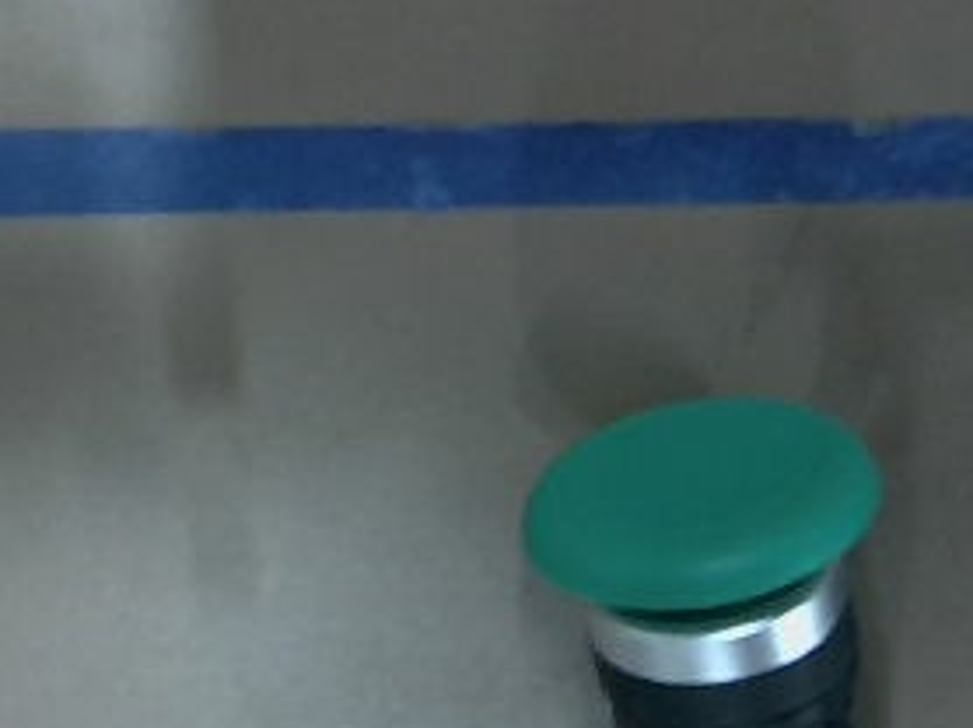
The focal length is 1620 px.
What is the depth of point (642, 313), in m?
0.192
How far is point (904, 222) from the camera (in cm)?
19.1
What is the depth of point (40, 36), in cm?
17.6
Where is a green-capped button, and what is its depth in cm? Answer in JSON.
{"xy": [701, 502], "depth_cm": 17.2}
